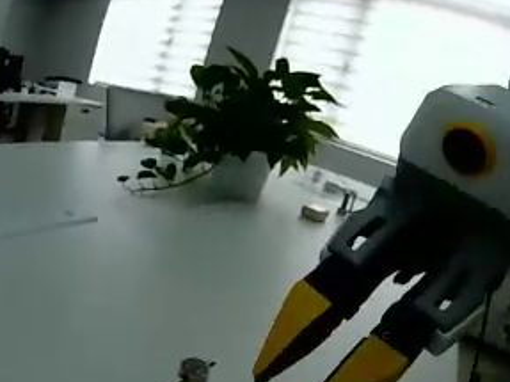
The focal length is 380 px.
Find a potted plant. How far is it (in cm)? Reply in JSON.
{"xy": [253, 121], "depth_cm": 81.1}
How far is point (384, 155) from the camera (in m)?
2.334
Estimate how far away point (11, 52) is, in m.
3.858
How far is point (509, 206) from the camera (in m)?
0.146
